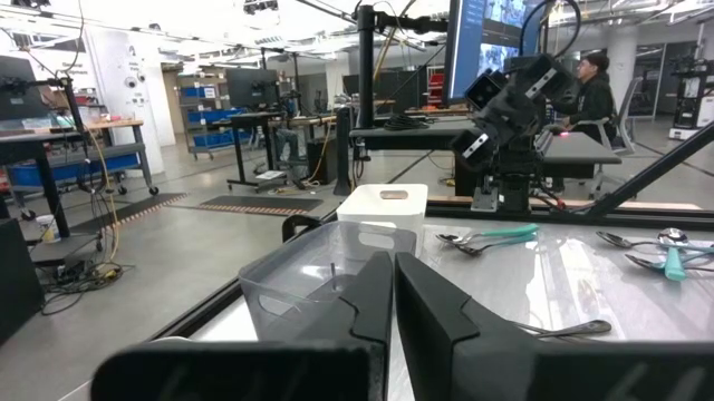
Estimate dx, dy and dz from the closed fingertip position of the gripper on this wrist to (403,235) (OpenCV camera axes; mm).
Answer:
(47, 24, 371)

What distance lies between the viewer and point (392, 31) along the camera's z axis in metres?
1.192

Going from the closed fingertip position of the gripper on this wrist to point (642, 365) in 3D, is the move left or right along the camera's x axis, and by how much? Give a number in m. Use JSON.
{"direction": "right", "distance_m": 0.018}

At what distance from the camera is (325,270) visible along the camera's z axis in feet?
1.727

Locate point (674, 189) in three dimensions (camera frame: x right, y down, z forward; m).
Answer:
(3.125, -0.135, 3.555)

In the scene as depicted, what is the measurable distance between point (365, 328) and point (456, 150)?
21.31 inches

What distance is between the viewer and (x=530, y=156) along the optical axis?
0.666 m

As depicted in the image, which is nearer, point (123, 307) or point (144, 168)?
point (123, 307)

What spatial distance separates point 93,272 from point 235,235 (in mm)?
1043

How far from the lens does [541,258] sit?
54.6 cm

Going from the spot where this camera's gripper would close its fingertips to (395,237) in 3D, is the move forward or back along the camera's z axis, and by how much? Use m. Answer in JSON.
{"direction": "forward", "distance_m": 0.377}

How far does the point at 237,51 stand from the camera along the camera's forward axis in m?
5.766

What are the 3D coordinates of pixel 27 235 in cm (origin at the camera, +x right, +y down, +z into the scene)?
(-270.5, 26.1, 290.7)

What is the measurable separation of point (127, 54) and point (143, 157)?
1877 mm

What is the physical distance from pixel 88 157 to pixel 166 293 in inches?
65.82

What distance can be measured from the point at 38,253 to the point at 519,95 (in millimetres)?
3360

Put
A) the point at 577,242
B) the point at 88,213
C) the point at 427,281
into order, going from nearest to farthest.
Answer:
1. the point at 427,281
2. the point at 577,242
3. the point at 88,213

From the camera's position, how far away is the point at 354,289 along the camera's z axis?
7.9 cm

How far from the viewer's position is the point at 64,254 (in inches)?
101.46

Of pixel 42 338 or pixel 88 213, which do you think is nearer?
pixel 42 338

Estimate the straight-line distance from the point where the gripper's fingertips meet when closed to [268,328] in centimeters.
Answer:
30.8

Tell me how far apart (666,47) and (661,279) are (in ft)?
21.690

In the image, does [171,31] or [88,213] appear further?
[171,31]

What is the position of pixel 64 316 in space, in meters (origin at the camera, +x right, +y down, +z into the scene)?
(-1.708, 0.655, 2.062)

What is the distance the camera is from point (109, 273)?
2.524m

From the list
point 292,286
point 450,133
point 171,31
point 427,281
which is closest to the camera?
point 427,281

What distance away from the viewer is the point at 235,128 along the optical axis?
175.06 inches
